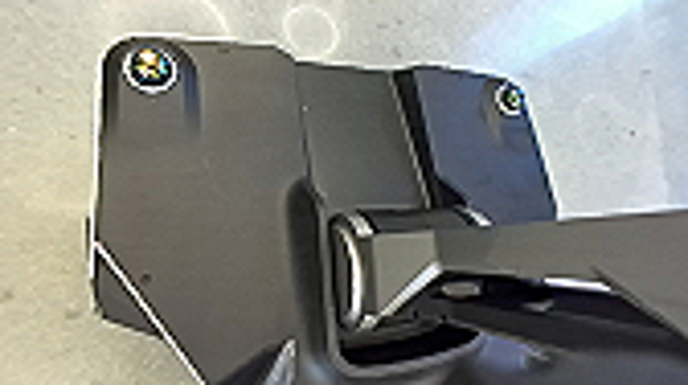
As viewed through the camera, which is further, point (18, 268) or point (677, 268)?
point (18, 268)

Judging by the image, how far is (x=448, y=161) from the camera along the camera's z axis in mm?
555

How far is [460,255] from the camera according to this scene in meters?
0.265

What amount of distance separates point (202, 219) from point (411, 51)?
29.27 inches

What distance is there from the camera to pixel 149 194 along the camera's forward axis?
15.45 inches

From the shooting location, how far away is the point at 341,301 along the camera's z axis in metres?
0.382

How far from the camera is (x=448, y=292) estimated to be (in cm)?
33.1

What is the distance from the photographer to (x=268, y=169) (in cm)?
44.0

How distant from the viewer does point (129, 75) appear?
15.94 inches

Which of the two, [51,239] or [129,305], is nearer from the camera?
[129,305]

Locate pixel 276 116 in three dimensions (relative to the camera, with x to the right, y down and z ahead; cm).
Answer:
(-8.4, -9.5, 46.4)

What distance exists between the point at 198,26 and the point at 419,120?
49.8 centimetres

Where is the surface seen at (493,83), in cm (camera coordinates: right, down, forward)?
(25.4, -18.5, 63.0)

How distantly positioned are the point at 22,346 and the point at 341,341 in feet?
1.738

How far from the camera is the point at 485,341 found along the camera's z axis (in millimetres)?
479

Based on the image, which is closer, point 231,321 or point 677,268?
point 677,268

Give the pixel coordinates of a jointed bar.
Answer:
(554, 251)

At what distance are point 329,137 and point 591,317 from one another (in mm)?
379
